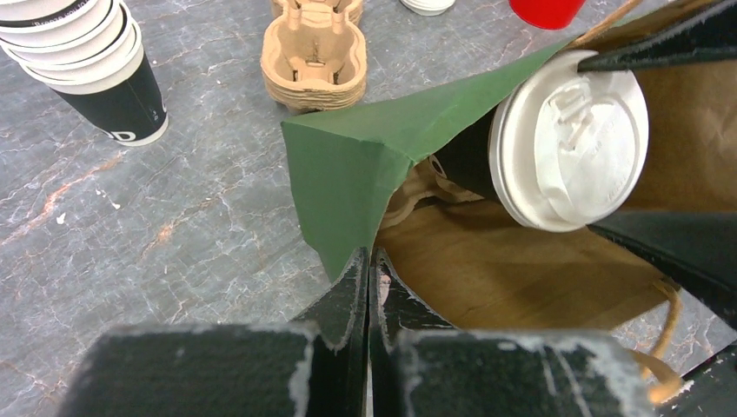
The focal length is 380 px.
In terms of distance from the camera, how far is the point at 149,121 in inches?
14.60

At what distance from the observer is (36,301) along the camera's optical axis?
0.322 metres

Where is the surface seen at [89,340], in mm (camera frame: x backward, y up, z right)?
(-316, -111, -241)

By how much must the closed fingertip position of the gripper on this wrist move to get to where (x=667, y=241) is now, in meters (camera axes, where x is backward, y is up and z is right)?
(-0.004, 0.005, 0.122)

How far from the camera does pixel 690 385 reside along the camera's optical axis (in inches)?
14.39

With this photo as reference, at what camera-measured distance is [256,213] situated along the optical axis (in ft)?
1.249

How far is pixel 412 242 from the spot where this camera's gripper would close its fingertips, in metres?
0.164

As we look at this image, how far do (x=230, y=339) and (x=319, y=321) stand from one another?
0.048m

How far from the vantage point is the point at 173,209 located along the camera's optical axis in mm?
371

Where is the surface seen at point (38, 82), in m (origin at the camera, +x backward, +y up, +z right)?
(-0.408, 0.139, -0.368)

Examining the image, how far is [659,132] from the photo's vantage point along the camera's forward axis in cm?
21.9

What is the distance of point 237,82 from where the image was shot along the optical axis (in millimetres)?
444

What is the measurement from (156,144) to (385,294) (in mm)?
392

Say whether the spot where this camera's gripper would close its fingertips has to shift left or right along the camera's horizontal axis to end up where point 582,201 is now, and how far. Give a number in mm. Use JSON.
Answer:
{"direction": "right", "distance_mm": 101}

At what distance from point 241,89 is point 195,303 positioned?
24.8cm

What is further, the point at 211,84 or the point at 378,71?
the point at 378,71

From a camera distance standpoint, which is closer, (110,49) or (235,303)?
(110,49)

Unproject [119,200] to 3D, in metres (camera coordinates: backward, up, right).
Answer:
(-0.368, 0.009, -0.251)

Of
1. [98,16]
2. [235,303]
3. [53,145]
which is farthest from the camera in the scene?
[53,145]

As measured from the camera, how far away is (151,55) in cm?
44.3

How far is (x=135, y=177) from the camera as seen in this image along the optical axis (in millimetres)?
379

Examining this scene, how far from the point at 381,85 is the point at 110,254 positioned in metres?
0.344

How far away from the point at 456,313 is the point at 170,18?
19.62 inches

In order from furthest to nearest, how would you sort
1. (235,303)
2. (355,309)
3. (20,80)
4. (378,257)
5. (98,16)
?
(20,80)
(235,303)
(98,16)
(378,257)
(355,309)

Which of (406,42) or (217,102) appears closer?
(217,102)

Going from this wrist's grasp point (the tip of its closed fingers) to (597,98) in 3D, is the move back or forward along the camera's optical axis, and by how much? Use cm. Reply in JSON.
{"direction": "forward", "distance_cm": 2.1}

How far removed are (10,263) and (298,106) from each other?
0.968ft
